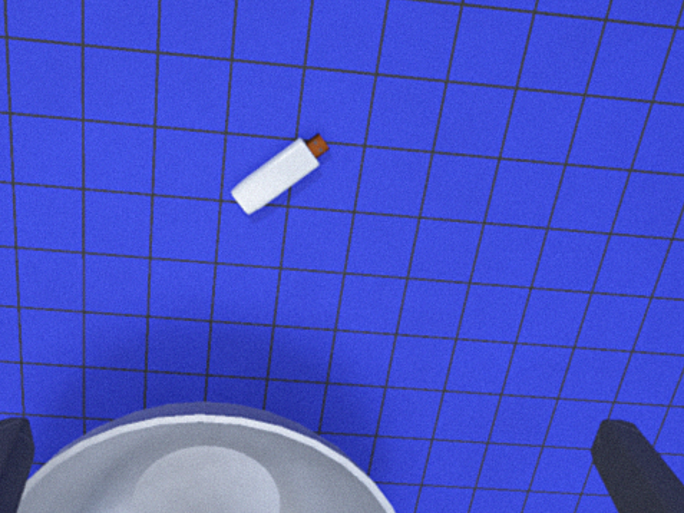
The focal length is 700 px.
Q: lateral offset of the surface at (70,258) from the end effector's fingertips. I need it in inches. left 3.5 in
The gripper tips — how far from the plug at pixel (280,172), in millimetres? about 178 mm
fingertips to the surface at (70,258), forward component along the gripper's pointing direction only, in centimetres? about 17.4 cm
